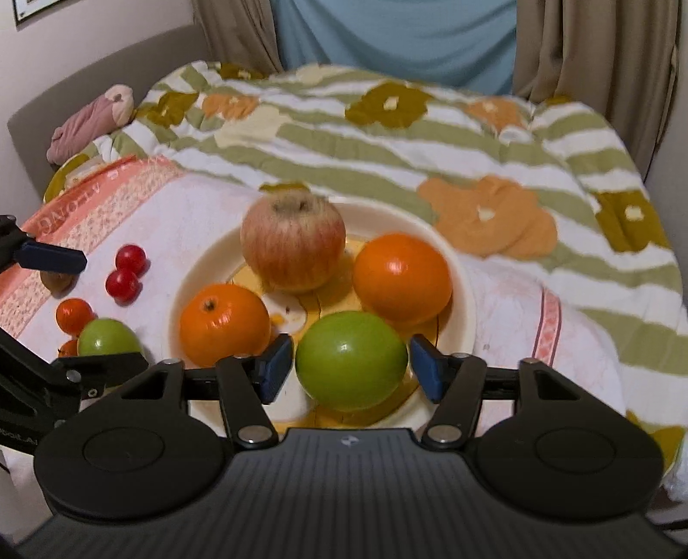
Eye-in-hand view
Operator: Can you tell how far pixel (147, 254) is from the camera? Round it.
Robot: Estimated at 28 cm.
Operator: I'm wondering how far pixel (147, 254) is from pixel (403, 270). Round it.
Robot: It's about 26 cm.
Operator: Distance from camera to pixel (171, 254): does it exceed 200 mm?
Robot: yes
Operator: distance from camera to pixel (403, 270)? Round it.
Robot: Pixel (403, 270) sits about 18 cm away.
